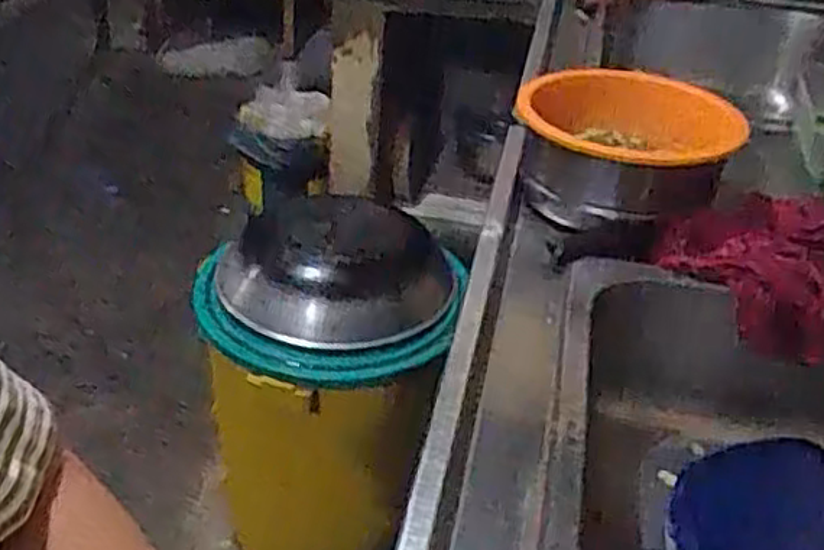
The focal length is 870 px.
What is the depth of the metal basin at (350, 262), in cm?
135.0
